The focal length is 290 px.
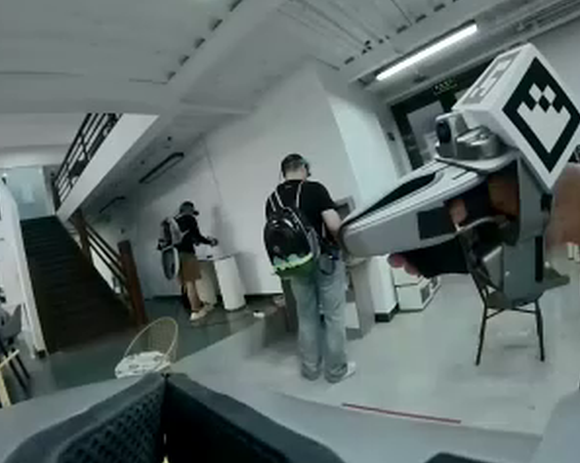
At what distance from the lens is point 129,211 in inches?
214.84

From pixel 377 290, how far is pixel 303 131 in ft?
6.09

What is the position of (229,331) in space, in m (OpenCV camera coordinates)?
(-0.590, 1.064, 3.038)

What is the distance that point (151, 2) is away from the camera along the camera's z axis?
1567 mm

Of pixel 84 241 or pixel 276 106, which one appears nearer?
pixel 276 106

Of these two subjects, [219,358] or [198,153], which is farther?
[198,153]

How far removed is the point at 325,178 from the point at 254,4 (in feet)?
6.16

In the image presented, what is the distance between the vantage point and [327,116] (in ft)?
10.49

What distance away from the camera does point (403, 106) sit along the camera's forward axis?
5.27 meters

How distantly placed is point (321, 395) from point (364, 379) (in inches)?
13.39

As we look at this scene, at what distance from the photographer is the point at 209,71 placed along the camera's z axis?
2698 millimetres

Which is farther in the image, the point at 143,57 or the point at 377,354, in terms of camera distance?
the point at 377,354

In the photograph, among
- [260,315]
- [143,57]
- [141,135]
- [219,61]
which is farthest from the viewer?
[260,315]

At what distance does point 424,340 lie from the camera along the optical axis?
8.474 feet

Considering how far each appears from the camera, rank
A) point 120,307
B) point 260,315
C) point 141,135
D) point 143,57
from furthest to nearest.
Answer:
point 120,307
point 260,315
point 141,135
point 143,57

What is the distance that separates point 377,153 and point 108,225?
5177 millimetres

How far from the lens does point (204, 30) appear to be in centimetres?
210.2

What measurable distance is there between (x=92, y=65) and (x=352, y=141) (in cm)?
269.8

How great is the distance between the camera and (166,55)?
2.20 m

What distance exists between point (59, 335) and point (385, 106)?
244.29 inches

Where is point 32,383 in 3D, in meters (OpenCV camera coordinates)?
(-2.189, 1.483, 1.794)

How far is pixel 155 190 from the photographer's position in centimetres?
494.1

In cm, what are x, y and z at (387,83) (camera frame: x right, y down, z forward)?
(163.6, -224.0, 460.9)
